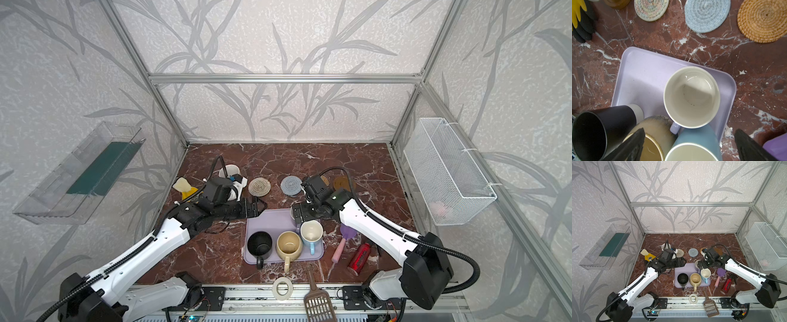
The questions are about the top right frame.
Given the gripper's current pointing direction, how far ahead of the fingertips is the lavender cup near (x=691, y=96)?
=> 12.2 cm
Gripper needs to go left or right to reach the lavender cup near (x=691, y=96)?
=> right
